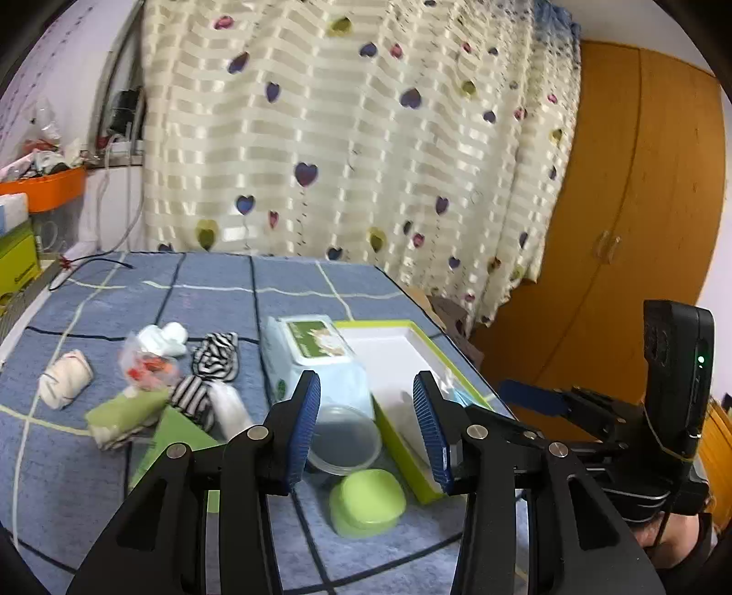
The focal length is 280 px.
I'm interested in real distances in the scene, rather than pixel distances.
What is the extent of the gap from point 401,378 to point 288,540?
27.4 cm

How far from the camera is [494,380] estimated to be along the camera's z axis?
3.670 ft

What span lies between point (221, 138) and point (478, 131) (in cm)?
75.8

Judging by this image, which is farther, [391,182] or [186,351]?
[391,182]

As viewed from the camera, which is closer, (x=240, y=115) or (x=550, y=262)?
(x=240, y=115)

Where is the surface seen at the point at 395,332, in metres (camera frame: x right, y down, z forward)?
(0.055, 0.043, 0.479)

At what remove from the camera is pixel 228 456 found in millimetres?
64

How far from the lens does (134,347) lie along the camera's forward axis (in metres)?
0.214

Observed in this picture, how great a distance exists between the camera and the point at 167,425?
196 millimetres

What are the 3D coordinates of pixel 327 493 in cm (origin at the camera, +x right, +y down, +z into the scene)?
(-3.5, 17.7, 22.3)

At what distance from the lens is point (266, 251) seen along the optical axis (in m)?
0.674

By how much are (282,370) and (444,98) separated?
2.525ft

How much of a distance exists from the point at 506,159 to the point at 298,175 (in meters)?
0.657

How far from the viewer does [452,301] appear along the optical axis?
1091 millimetres

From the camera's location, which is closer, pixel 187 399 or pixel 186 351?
pixel 187 399

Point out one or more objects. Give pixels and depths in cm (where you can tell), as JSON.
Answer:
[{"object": "wooden wardrobe", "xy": [641, 206]}, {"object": "green cloth", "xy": [124, 412]}, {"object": "white sock roll", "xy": [64, 378]}, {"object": "heart-patterned curtain", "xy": [343, 137], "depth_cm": 59.5}, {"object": "small plastic bag", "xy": [149, 366], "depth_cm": 20.8}]

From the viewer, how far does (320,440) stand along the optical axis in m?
0.218

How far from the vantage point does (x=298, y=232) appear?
29.15 inches
